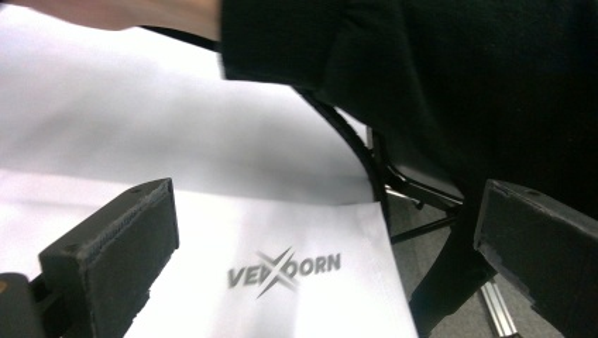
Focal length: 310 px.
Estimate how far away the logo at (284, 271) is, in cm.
16.4
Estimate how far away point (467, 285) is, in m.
0.338
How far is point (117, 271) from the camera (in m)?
0.060
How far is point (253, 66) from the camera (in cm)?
15.7
